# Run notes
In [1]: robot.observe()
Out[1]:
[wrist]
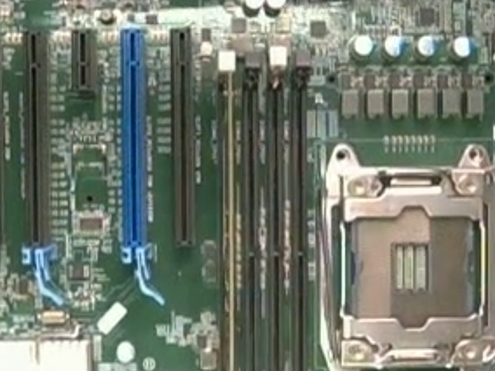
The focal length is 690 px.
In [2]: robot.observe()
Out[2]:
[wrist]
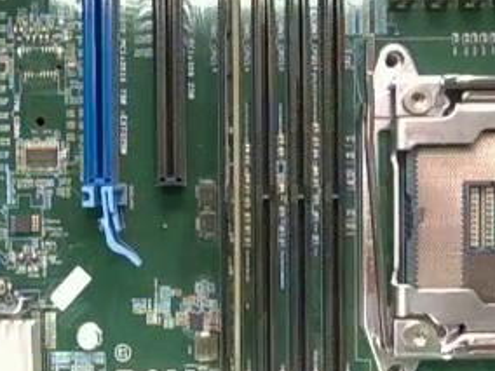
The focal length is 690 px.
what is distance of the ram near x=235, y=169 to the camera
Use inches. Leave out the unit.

7.1

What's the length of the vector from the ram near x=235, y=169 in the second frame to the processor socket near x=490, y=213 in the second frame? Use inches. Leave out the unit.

3.2

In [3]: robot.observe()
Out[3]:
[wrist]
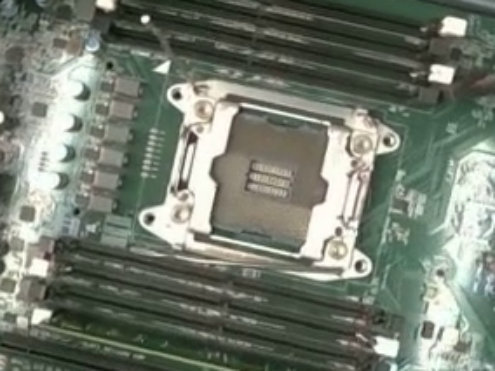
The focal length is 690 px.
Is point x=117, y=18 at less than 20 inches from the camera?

Yes

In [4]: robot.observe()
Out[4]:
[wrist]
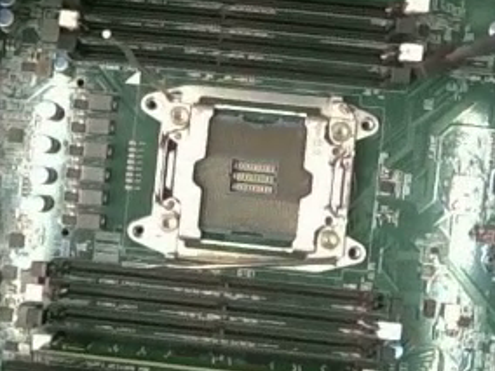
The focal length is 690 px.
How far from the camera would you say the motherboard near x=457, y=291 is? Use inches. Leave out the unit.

12.0

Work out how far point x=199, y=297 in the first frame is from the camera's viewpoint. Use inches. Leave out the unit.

11.4

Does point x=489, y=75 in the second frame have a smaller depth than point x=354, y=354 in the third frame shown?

Yes

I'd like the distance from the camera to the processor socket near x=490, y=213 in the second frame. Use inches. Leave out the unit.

8.2

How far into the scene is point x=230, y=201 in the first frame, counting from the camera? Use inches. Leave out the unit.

11.4

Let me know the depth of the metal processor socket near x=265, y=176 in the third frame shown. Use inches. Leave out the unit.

11.8

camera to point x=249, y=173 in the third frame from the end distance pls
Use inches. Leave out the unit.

8.1

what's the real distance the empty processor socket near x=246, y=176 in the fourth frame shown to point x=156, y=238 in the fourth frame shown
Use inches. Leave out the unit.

1.9

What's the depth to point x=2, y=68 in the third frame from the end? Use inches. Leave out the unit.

8.0

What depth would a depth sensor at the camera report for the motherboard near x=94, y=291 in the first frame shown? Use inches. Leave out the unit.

11.3

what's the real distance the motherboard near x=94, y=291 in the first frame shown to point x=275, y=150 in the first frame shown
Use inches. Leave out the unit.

3.8

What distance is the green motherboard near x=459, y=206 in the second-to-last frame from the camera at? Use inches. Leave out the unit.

12.0

